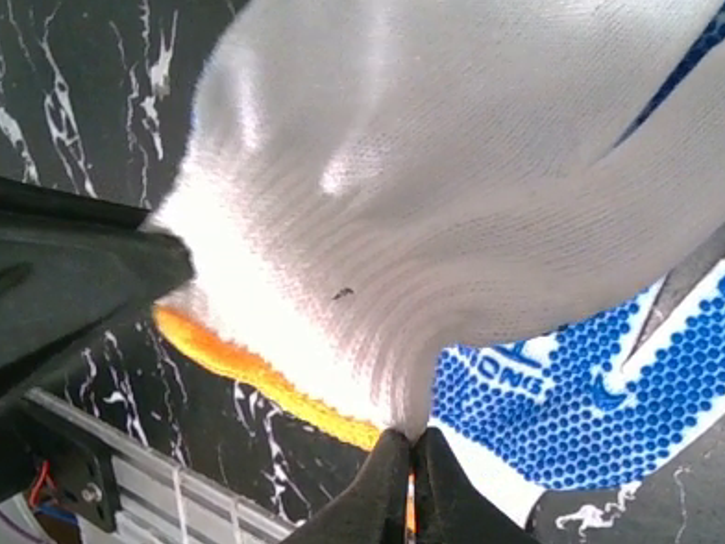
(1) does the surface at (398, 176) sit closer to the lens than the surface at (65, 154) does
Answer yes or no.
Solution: yes
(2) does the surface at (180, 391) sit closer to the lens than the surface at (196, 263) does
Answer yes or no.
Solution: no
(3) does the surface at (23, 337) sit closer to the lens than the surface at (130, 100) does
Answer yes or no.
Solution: yes
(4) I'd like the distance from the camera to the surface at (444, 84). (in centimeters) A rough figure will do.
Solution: around 19 cm
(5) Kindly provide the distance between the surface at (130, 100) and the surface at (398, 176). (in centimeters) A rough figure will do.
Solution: around 21 cm
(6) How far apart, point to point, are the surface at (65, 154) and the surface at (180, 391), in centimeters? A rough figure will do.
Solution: around 13 cm
